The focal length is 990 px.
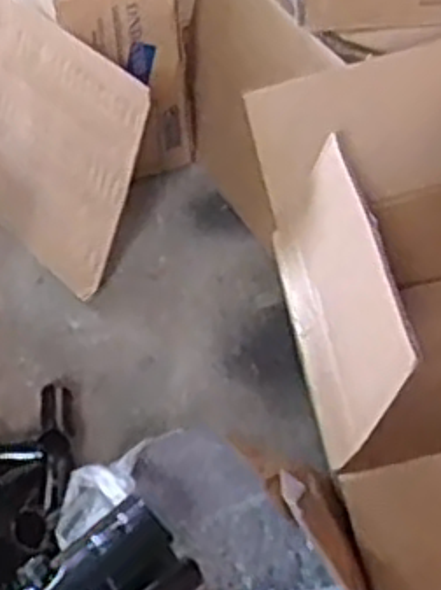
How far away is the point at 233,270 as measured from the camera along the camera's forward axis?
3.706 feet

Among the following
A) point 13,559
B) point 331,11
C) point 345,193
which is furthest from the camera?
point 331,11

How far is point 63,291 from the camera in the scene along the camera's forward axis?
1.098m

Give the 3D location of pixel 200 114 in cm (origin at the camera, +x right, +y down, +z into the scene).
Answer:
(-2.4, -21.6, 117.6)

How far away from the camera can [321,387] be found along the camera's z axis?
842 mm

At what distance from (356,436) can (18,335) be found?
43.1cm

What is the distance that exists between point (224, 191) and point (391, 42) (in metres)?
0.296

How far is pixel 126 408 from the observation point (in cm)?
100.0

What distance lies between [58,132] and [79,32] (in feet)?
0.361

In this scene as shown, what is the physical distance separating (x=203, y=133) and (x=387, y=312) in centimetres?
50.6

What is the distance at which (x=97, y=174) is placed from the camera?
1.013 meters

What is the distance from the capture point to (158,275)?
115.0 centimetres

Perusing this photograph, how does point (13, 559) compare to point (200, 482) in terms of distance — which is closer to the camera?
point (13, 559)

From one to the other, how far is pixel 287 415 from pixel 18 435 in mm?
257

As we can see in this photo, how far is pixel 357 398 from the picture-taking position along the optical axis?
0.774m

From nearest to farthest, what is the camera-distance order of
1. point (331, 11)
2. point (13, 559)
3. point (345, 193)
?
point (13, 559)
point (345, 193)
point (331, 11)

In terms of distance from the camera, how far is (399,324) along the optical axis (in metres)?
0.726

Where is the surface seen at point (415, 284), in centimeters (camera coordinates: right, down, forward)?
(19.2, -1.2, 99.3)

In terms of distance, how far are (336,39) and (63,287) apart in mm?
401

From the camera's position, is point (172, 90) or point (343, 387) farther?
point (172, 90)

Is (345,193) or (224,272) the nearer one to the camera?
(345,193)

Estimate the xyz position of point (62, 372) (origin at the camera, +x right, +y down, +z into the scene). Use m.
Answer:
(-0.161, 0.076, 1.024)

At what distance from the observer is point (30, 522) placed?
2.578 ft
